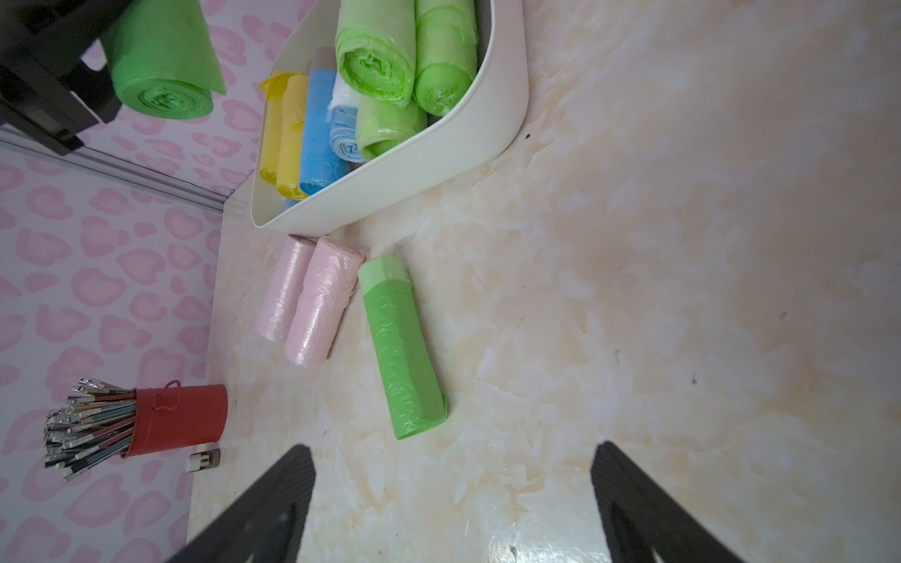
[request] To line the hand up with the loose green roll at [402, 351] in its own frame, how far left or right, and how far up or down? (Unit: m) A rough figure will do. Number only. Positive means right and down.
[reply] -0.04, 0.08
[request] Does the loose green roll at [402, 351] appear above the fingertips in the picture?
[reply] yes
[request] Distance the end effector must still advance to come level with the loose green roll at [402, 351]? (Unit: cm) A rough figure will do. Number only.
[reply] 15
